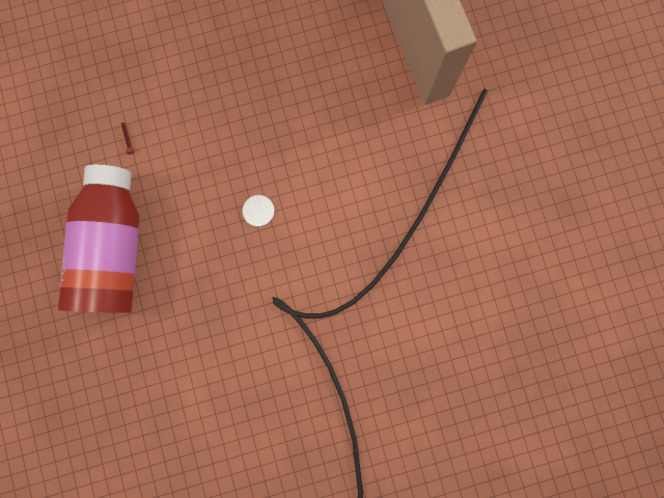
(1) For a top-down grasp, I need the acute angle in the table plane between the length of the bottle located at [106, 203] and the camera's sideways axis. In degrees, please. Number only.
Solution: 88
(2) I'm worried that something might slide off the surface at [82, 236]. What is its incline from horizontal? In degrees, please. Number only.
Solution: 7
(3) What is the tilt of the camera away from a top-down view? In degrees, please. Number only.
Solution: 7
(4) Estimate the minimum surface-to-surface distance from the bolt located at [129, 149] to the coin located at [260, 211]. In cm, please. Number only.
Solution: 9.1
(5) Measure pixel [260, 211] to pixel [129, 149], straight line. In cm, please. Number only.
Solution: 10.7
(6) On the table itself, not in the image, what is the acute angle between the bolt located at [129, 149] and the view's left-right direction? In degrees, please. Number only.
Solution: 73
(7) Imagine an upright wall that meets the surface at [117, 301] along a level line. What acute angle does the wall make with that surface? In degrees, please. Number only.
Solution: 30
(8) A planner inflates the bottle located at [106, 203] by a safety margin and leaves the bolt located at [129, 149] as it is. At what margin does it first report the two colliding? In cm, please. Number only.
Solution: 1.9
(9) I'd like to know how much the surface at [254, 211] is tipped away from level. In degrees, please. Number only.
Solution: 0
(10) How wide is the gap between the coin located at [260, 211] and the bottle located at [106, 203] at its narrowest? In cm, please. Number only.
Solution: 7.1
